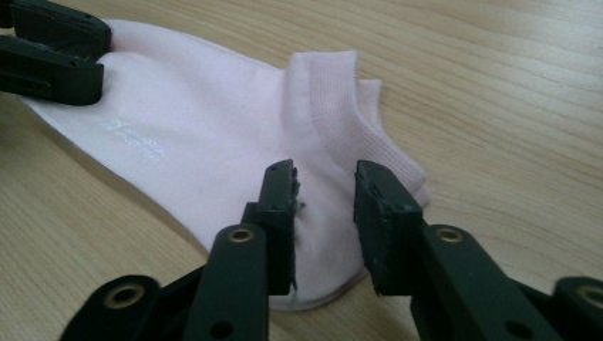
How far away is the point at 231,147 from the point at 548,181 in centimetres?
11.7

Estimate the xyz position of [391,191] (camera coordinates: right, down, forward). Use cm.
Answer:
(2.3, 0.5, 7.9)

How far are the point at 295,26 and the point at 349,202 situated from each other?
0.380ft

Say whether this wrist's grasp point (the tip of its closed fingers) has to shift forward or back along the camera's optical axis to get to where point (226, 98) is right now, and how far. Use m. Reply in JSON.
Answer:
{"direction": "forward", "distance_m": 0.022}

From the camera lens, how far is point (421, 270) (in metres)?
0.070

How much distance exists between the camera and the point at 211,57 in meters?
0.151

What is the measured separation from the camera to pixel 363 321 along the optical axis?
0.098 m

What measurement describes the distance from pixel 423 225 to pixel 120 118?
0.133 m

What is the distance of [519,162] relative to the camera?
0.377 ft

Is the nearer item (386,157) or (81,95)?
(386,157)

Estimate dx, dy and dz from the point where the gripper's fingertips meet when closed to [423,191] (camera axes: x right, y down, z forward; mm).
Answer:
(36, -1, 0)

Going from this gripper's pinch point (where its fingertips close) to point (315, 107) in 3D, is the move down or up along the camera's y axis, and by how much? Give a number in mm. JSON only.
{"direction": "up", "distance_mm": 32}

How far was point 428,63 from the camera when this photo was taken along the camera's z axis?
0.473ft

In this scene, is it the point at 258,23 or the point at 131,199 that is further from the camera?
the point at 258,23

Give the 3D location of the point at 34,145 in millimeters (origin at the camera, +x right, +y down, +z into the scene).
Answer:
(-134, -13, 155)

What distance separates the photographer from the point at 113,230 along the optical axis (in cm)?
12.6

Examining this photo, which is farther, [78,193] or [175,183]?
[78,193]

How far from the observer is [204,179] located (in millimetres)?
112

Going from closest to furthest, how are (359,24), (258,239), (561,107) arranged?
1. (258,239)
2. (561,107)
3. (359,24)

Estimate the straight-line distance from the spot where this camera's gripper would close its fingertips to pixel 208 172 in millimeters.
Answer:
43

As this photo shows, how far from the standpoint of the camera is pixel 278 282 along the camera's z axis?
76 mm

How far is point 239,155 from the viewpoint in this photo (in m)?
0.117

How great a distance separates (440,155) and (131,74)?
150 millimetres

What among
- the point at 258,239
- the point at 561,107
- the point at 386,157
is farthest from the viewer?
the point at 561,107

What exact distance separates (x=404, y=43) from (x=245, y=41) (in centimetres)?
8.4

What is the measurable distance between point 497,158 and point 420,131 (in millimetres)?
30

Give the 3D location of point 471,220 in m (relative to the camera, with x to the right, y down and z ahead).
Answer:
(0.060, 0.017, 0.107)
